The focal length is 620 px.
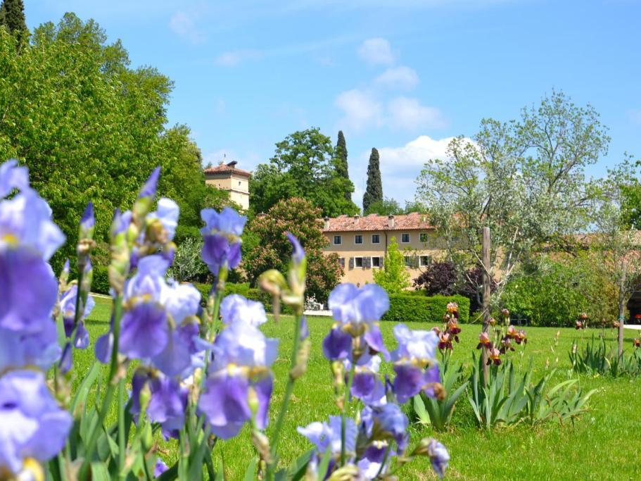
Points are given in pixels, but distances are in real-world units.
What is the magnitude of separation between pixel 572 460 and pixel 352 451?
427 cm

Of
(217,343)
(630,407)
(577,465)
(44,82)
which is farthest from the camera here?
(44,82)

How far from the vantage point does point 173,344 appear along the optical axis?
1.09 metres

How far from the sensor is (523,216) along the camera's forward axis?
37.9ft

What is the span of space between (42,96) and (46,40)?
3.71 m

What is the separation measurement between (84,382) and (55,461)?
0.63m

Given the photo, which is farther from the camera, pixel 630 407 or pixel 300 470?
pixel 630 407

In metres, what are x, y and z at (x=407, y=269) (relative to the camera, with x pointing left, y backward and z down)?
(-5.92, -42.30, 1.97)

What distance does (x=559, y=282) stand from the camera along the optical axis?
20494mm

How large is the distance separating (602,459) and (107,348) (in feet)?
16.3

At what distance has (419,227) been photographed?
4191cm

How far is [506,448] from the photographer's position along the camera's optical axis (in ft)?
17.0

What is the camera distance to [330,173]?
136 ft

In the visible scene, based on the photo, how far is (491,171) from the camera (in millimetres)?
12562

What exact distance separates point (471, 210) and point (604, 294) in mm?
15954

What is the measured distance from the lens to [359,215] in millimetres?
50730

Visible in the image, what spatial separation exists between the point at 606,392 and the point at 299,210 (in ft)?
78.3

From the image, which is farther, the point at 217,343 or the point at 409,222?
the point at 409,222

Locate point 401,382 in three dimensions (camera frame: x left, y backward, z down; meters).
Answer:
(-0.19, -1.45, 0.33)

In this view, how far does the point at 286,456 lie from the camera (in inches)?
182

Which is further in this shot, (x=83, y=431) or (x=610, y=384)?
(x=610, y=384)

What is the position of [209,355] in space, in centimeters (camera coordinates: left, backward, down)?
(26, -148, 28)

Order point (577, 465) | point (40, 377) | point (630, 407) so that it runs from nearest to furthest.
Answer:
point (40, 377) → point (577, 465) → point (630, 407)
